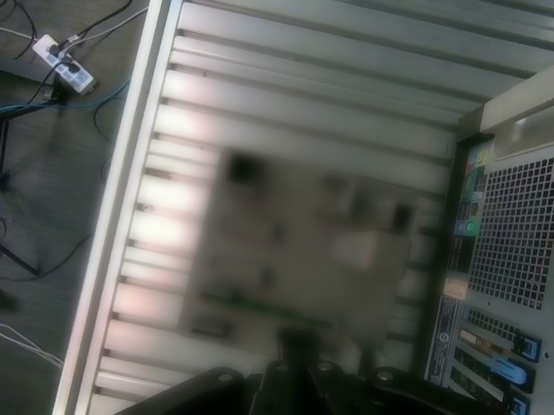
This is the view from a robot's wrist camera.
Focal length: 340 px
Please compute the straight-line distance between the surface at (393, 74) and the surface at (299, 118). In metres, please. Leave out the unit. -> 0.117
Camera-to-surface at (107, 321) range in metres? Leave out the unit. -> 0.365
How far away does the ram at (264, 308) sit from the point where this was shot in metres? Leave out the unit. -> 0.352
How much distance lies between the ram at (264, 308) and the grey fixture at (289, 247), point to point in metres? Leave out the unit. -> 0.067
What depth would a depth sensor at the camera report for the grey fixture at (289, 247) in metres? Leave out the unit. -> 0.363
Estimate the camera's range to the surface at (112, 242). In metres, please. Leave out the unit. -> 0.371
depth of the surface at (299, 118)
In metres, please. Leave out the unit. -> 0.376
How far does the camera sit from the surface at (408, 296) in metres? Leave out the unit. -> 0.371
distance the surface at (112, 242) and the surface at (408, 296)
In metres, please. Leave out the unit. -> 0.327
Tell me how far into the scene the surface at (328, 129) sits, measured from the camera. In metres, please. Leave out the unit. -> 0.376
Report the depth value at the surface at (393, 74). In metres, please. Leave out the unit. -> 0.380
